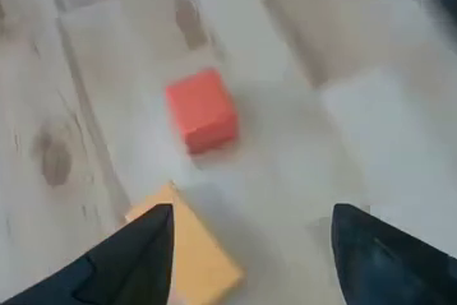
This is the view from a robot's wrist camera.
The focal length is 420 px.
Question: Can you tell me which way the gripper should slide sideways to line up with the red cube located at (201, 111)?
Answer: Left

Question: Which side of the gripper jaws is the yellow long block located at (194, 263) on in the image, right or left?
Answer: Left

Question: Vertically in the image, from the red cube located at (201, 111) to the yellow long block located at (194, 263): up or down?
Answer: Down

Question: After a forward step of 4cm, would the gripper's fingertips sit beyond the yellow long block located at (194, 263)?
Answer: No

